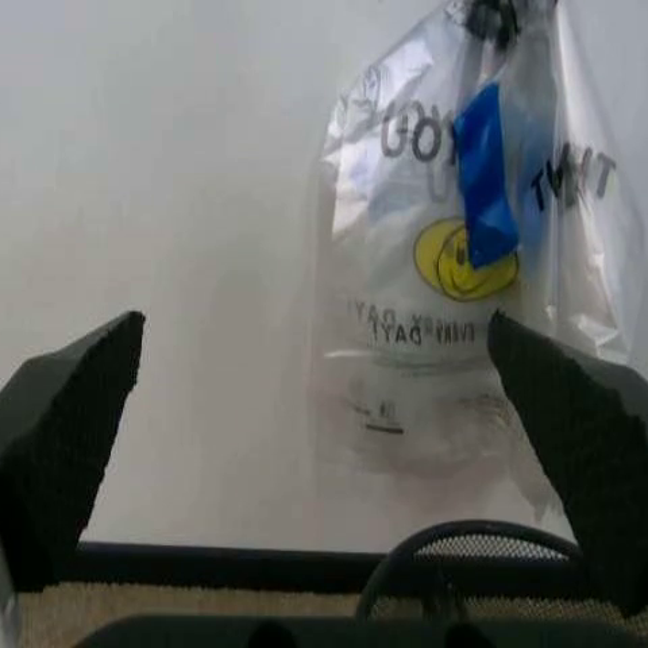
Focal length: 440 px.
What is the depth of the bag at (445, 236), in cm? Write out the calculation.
Actual size ~ 27.3 cm
Edge pixels: (326, 236), (641, 236)
Apparent size = 641 - 326 = 315 px
Distance from the camera = focal length * actual size / apparent size = 440 * 27.3 / 315 = 38.1 cm
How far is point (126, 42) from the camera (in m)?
0.429
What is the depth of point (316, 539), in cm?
58.8
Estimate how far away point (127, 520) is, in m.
0.584
